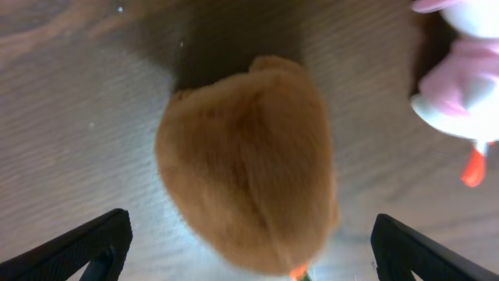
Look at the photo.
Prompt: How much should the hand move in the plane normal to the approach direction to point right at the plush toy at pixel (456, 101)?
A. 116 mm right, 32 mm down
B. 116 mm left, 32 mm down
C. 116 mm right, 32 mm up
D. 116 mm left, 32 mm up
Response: C. 116 mm right, 32 mm up

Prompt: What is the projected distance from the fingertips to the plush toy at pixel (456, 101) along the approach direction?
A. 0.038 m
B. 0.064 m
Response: B. 0.064 m

